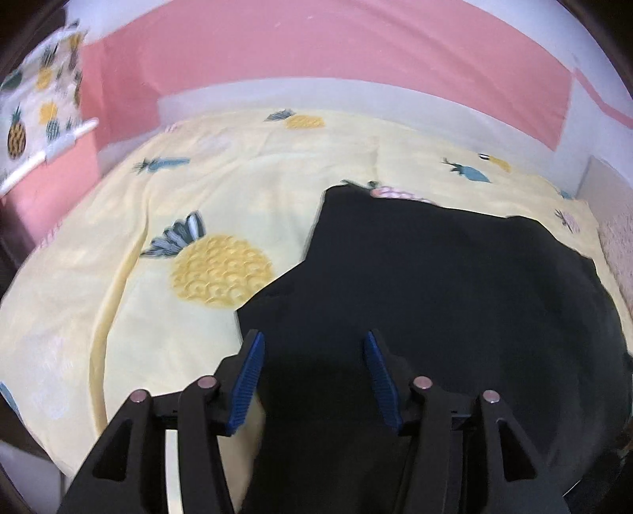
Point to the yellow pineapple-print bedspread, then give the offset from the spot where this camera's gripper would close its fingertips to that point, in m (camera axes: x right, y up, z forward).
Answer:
[149, 285], offset (-0.174, 0.020, 0.087)

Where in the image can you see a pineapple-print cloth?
[35, 106]

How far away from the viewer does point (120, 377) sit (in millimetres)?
144

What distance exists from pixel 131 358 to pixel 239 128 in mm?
654

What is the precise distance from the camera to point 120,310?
0.189 metres

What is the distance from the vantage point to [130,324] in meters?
0.181

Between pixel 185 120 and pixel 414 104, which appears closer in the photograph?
pixel 414 104

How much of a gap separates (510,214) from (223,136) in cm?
76.6

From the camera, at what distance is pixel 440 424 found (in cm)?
5.1

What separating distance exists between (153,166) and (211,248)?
1.238ft

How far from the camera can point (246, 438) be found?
12.9 centimetres

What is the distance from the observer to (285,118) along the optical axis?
0.641m

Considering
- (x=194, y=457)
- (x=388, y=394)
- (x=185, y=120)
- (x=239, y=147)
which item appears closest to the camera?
(x=194, y=457)

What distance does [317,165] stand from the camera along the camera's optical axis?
0.464 meters

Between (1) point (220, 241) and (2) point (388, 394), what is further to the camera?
(1) point (220, 241)

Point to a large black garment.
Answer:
[455,285]

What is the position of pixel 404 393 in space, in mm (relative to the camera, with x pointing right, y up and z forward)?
(30, -40, 69)

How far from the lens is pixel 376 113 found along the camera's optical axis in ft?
2.250

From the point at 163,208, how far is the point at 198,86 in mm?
687

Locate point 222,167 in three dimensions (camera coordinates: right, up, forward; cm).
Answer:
(-18.1, 20.9, 43.1)
